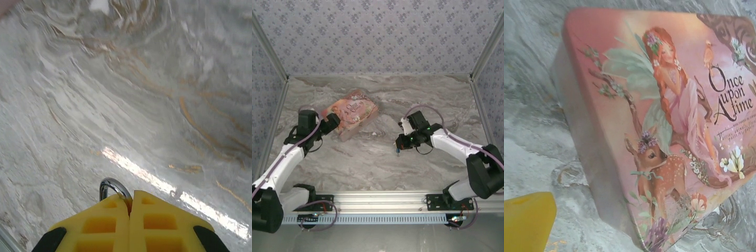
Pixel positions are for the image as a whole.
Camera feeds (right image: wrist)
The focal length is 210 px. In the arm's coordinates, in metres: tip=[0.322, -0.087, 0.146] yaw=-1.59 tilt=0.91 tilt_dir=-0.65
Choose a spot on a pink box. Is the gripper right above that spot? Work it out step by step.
Pink box: pixel (683, 104)
Where the gripper would land: (572, 187)
Offset right in the picture ≈ 0.061 m
Offset up in the picture ≈ 0.071 m
Picture right, in the arm's axes = (cos(yaw), sin(yaw)) = (cos(-1.59), sin(-1.59)) = (-0.019, -1.000)
Picture up, in the arm's axes = (-sin(yaw), cos(yaw)) = (1.000, -0.019)
Move = offset right × picture right + offset up × picture up = 0.061 × (-0.019, -1.000) + 0.071 × (1.000, -0.019) = (0.070, -0.062) m
Goal = tip + move = (0.322, -0.087) + (0.070, -0.062) = (0.392, -0.149) m
Length of the move = √(0.070² + (-0.062)²) = 0.094 m
Lined up (within 0.02 m)? 0.094 ≥ 0.02, so no
